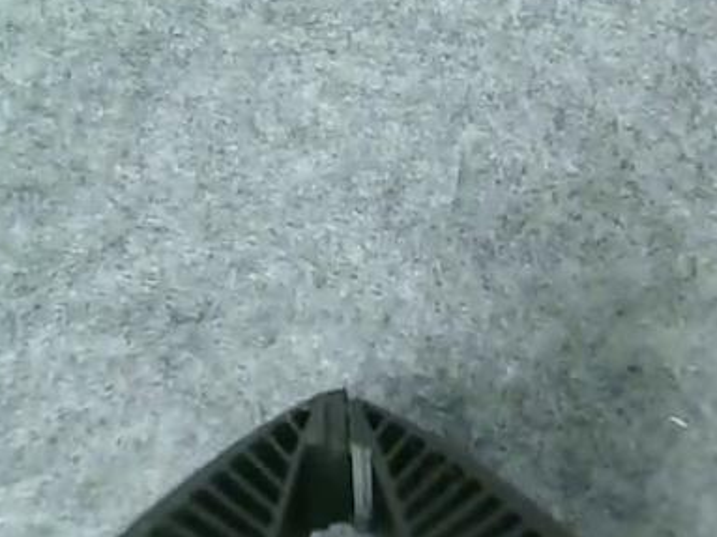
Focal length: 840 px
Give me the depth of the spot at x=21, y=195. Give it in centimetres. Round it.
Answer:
It's roughly 19 centimetres from the lens.
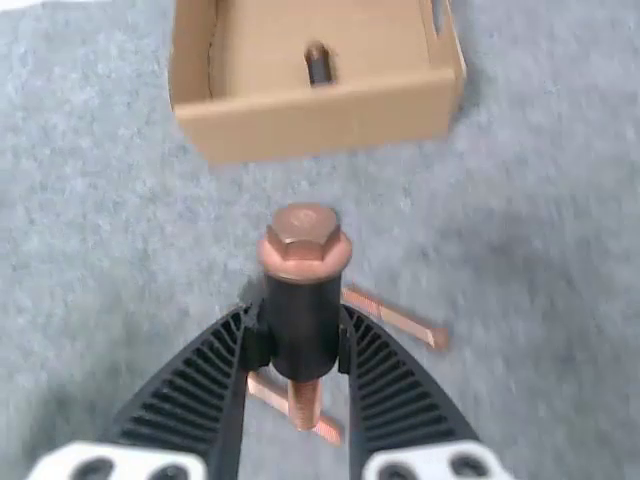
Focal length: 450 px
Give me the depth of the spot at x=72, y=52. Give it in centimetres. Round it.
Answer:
It's roughly 43 centimetres from the lens.
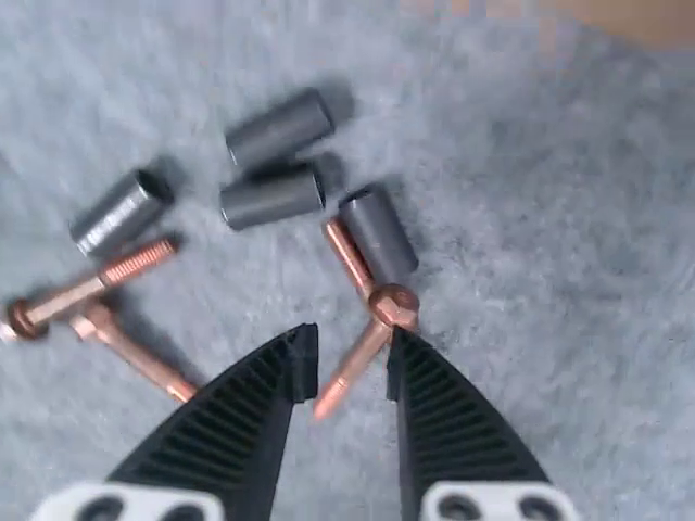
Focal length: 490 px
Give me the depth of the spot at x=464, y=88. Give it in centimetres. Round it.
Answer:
It's roughly 17 centimetres from the lens.
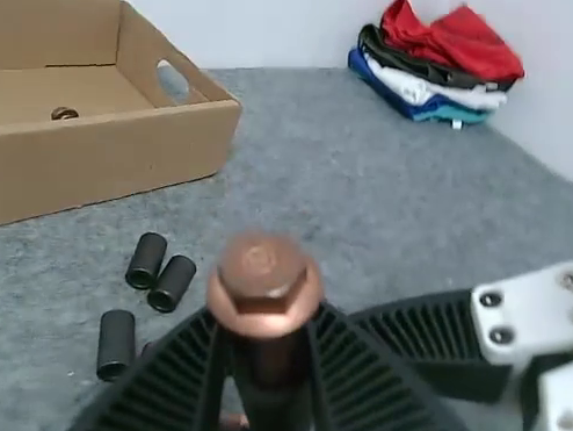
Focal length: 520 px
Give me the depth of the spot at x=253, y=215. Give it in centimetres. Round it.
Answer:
It's roughly 41 centimetres from the lens.
